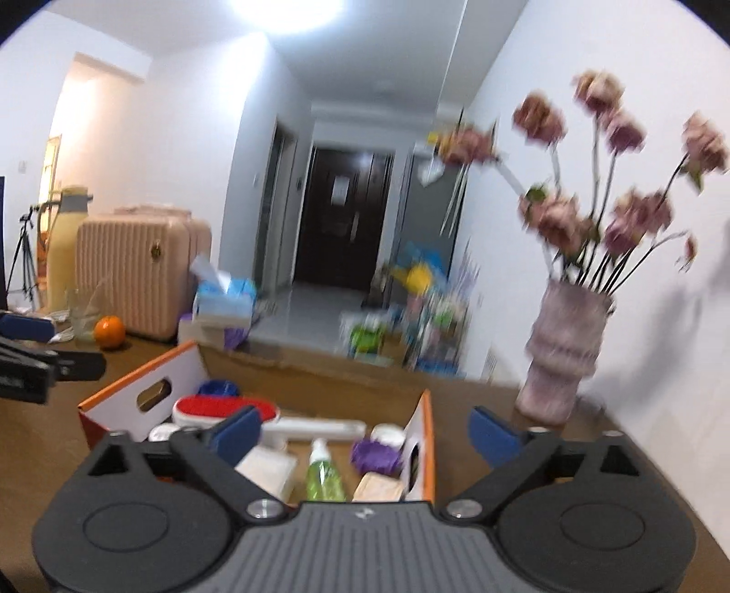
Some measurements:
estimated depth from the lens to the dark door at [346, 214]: 4513 mm
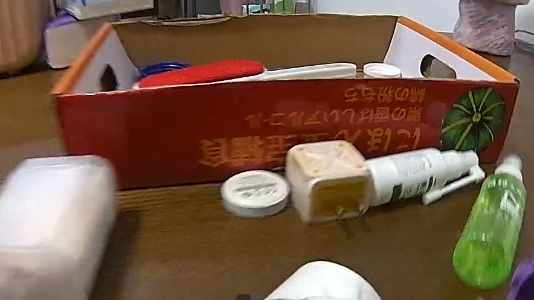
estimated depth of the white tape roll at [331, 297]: 141 mm
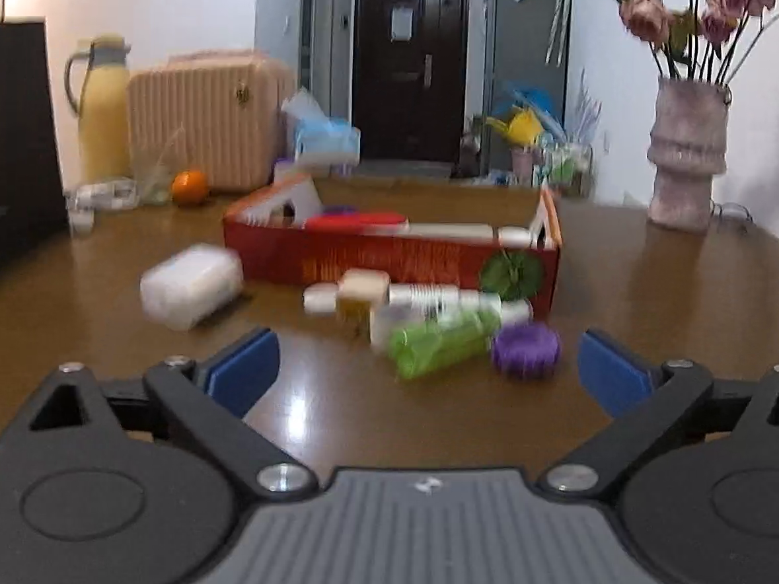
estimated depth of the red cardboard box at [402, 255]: 433 mm
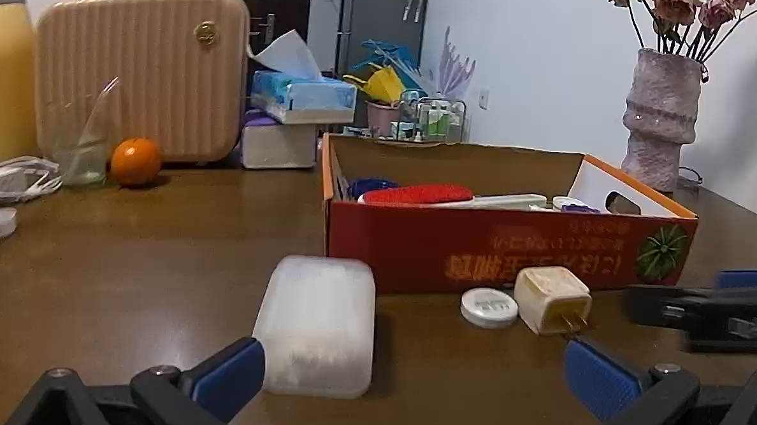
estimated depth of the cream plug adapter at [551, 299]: 299 mm
